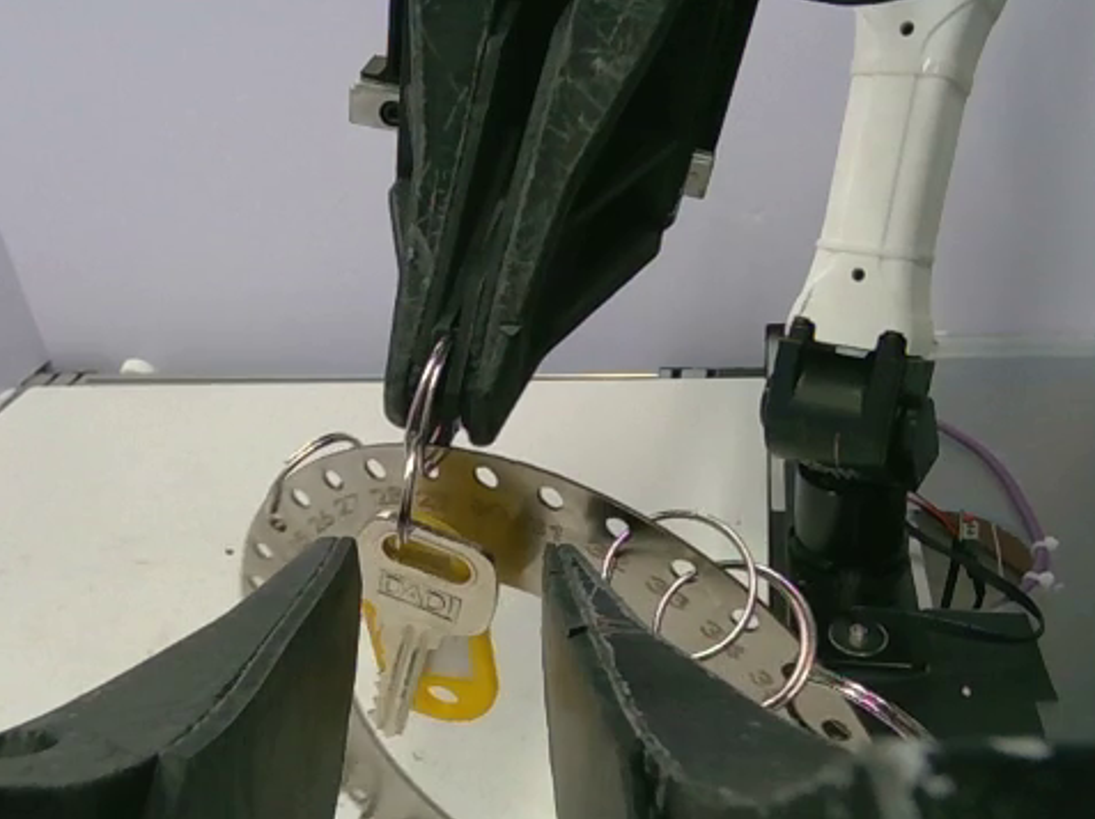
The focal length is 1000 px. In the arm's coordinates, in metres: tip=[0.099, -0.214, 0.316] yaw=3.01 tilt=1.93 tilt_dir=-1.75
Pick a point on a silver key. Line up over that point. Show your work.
Silver key: at (428, 581)
Where the gripper would land: below the image
Gap right in the image ≈ -0.006 m
Gap up in the image ≈ 0.012 m
Image right, in the arm's axes = (cos(yaw), sin(yaw)) = (cos(3.01), sin(3.01)) = (-0.991, 0.131)
Image up, in the arm's axes = (-sin(yaw), cos(yaw)) = (-0.131, -0.991)
Move = gap right × image right + gap up × image up = -0.006 × (-0.991, 0.131) + 0.012 × (-0.131, -0.991) = (0.004, -0.013) m
Goal = tip + move = (0.099, -0.214) + (0.004, -0.013) = (0.103, -0.227) m
Length of the move = √(0.004² + (-0.013)²) = 0.014 m
Lined up before the move (within 0.02 m)? 0.014 < 0.02, so yes
